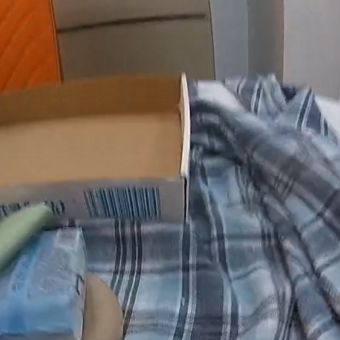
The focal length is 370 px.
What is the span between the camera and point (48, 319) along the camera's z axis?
126mm

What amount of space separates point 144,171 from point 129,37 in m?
0.845

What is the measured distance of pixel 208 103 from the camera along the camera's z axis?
351 millimetres

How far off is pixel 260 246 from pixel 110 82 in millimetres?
234

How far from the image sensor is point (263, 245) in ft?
0.746

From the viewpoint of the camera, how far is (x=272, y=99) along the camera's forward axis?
405 mm

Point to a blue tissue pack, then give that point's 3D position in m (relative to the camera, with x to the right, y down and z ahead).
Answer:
(35, 295), at (-0.052, 0.048, 0.131)

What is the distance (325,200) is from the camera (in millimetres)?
227

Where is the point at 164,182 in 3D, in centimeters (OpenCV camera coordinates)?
(-0.3, 0.8, 22.6)

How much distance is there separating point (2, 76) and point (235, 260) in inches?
24.23

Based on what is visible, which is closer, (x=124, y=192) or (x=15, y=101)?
(x=124, y=192)

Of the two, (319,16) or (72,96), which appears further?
(319,16)

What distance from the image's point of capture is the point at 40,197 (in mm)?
233

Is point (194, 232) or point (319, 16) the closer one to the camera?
point (194, 232)

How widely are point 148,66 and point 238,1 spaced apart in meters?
0.683

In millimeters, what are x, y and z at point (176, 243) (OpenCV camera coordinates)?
(4, 43, 218)

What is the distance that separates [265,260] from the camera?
0.216 metres

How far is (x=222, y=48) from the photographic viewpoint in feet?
5.228
